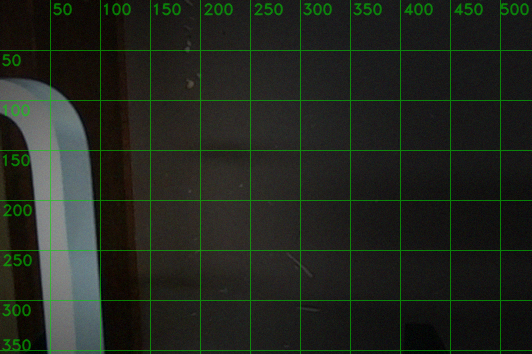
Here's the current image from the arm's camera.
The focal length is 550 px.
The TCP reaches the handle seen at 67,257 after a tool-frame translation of 1.4 inches to the left, 1.5 inches up and 1.6 inches back.
